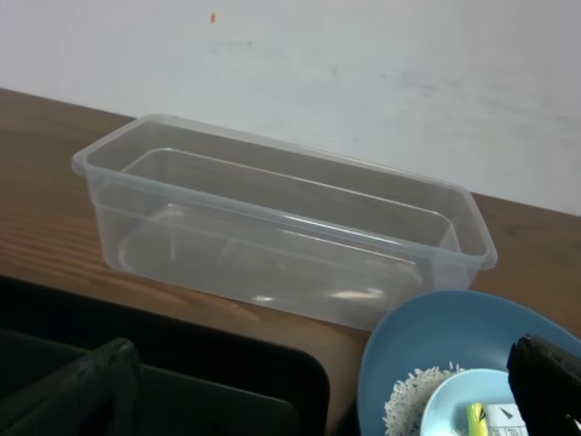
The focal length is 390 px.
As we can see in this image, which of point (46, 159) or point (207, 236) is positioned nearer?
point (207, 236)

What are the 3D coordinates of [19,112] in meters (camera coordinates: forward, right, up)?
(0.594, -0.384, 0.151)

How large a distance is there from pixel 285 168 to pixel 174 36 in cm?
30.5

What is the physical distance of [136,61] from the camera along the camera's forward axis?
0.589 m

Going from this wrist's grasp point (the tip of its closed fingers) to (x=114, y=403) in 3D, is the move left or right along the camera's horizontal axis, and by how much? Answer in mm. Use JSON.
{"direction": "left", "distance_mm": 46}

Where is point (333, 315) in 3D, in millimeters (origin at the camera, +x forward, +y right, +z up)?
(323, 36, -80)

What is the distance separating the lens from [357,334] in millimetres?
323

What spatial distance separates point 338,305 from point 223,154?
0.189 m

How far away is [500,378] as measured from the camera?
0.225m

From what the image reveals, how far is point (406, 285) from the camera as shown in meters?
0.288

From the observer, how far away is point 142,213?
0.997 ft

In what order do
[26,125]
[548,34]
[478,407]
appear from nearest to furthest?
[478,407] < [548,34] < [26,125]

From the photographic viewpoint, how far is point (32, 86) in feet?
2.089

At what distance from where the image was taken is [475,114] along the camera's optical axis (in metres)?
0.541

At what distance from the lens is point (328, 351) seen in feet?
0.994

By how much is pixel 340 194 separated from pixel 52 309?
10.03 inches

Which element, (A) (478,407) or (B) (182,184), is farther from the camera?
(B) (182,184)

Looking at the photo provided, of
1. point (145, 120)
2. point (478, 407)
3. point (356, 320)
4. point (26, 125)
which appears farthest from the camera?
point (26, 125)

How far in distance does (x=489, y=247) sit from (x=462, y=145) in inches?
13.19

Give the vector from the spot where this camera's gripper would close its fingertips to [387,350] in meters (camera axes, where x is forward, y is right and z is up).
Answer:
(0.161, 0.057, -0.054)

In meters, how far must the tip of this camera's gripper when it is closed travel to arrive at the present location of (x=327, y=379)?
0.151

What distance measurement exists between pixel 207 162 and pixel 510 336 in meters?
0.313

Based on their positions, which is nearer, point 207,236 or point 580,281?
point 207,236

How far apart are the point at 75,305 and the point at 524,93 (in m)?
0.574

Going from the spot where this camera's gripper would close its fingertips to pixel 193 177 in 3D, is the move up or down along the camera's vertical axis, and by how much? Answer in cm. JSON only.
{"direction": "up", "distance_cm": 7.6}

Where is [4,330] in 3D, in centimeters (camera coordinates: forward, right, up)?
(28.3, -19.3, -7.6)

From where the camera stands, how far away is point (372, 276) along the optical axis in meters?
0.290
